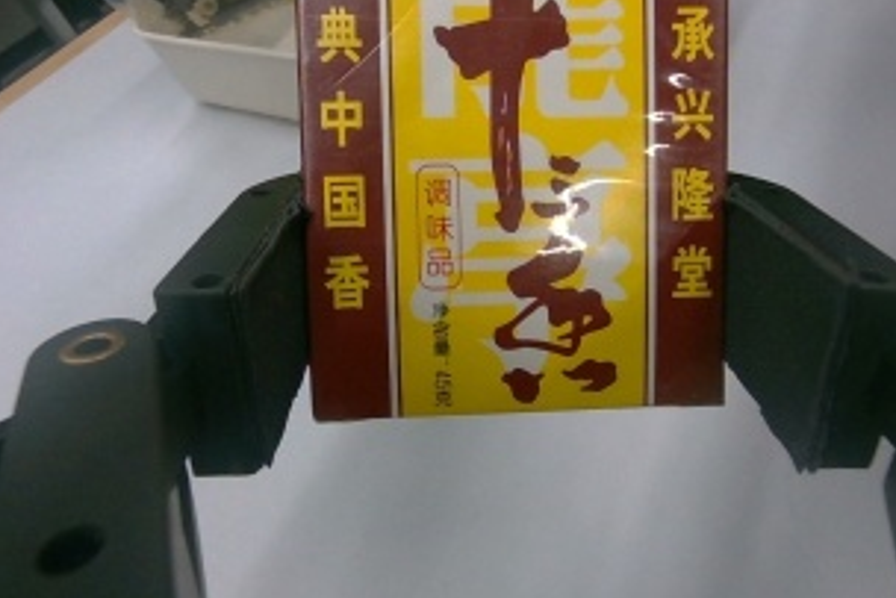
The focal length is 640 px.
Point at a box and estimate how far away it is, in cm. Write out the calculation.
Pixel: (511, 16)
Opposite edges: (305, 157), (723, 157)
Apparent size = 723 - 305 = 418 px
Physical size ≈ 5.6 cm
Depth = focal length × physical size / apparent size = 640 × 5.6 / 418 = 8.6 cm
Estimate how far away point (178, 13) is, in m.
0.312
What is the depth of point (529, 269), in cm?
8.4
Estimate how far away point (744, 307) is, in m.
0.081
